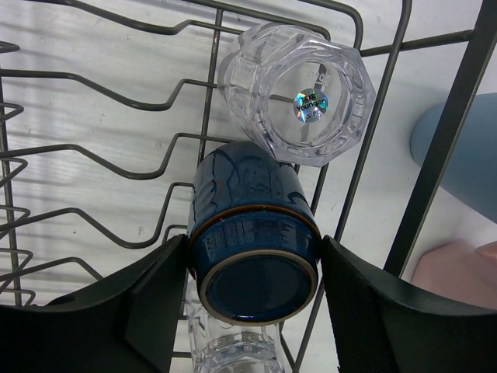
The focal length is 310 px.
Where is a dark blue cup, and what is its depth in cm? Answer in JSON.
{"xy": [254, 236], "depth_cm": 11.6}
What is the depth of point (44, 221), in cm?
20.9
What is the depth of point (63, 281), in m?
0.228
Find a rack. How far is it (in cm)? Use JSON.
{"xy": [482, 38], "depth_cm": 9.5}
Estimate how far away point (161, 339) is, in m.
0.090
